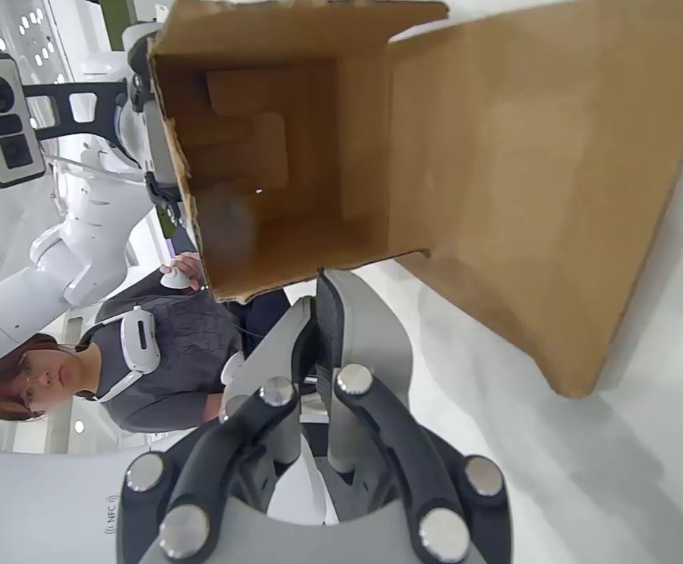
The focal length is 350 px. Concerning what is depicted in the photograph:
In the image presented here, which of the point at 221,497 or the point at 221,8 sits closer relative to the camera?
the point at 221,497

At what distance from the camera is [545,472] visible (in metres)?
0.096

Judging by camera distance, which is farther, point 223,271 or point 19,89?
point 19,89

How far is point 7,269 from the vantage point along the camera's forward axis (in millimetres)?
4696

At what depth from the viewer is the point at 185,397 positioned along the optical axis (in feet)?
2.797

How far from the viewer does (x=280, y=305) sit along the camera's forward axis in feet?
2.596

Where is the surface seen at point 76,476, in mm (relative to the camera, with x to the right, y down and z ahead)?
(-299, 218, 352)

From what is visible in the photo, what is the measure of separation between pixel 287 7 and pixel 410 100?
0.157 feet

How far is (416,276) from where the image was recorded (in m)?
0.140

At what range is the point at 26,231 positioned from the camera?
5170 mm

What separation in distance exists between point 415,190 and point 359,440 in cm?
8.6

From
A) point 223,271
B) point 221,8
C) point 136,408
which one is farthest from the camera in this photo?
point 136,408

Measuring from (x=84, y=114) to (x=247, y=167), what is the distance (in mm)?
163

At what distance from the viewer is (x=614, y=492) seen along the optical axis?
0.076 m

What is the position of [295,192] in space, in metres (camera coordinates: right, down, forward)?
(-0.026, -0.048, 0.184)

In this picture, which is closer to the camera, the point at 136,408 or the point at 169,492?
the point at 169,492

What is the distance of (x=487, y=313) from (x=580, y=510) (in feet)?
0.192

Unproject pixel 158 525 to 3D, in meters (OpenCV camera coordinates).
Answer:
(-0.034, 0.045, 0.058)

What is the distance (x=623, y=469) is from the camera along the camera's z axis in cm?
7.3

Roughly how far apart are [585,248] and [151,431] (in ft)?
3.311

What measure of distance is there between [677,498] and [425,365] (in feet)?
0.306

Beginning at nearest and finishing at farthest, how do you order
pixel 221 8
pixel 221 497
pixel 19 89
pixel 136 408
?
pixel 221 497 → pixel 221 8 → pixel 19 89 → pixel 136 408

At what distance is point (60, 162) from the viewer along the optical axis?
305mm
